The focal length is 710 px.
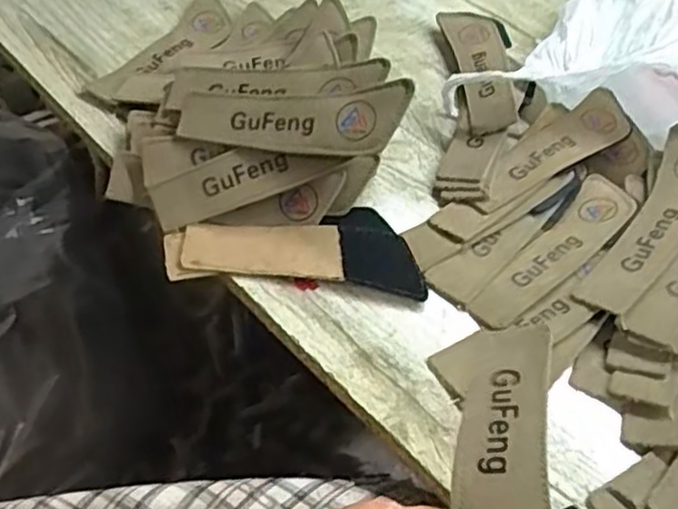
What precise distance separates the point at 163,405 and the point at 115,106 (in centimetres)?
43.5

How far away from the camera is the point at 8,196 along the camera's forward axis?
0.843 m

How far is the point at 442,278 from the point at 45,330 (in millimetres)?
523

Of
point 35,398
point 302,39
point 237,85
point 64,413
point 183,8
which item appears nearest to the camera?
point 237,85

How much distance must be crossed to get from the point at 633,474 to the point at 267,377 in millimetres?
564

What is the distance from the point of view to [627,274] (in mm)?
456

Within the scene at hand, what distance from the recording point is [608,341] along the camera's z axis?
1.450 ft

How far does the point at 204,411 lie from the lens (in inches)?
34.41

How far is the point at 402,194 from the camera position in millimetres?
518

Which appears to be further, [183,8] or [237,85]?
[183,8]

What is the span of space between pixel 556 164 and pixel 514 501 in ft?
0.969

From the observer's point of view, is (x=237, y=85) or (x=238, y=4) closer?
(x=237, y=85)

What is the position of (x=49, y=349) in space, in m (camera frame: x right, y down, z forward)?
(-0.327, 0.107, 0.805)

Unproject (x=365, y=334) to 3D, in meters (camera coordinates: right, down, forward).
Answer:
(0.017, 0.050, 0.440)

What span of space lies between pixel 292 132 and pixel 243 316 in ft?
1.540

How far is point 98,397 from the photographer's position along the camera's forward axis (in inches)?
32.73

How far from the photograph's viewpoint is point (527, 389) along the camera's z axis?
32.3 centimetres

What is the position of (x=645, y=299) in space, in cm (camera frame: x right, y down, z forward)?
(19.0, 2.8, 44.1)

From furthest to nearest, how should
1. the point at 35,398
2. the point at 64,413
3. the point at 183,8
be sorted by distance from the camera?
1. the point at 64,413
2. the point at 35,398
3. the point at 183,8

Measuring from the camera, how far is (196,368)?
88.2cm

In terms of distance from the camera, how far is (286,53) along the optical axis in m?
0.556

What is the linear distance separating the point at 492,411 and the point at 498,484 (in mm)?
37

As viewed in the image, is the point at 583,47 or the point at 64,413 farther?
the point at 64,413
